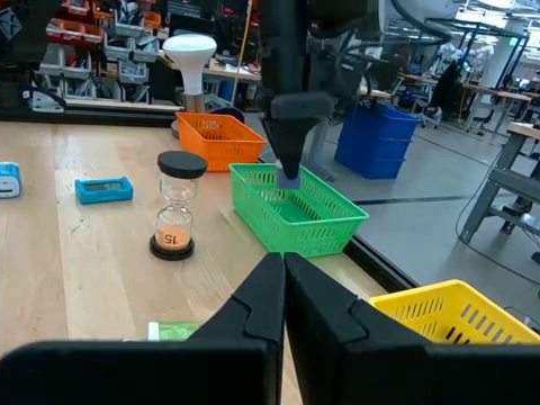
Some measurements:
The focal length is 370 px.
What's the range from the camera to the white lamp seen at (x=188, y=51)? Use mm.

640 millimetres

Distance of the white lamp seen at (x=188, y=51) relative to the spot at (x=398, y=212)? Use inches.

106.7 inches

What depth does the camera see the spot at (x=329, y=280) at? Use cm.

8.4 centimetres

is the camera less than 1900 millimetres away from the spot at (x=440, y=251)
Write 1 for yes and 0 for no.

0

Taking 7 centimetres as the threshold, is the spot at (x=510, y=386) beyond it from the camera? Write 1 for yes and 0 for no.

0

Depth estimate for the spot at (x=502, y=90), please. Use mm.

4800 millimetres

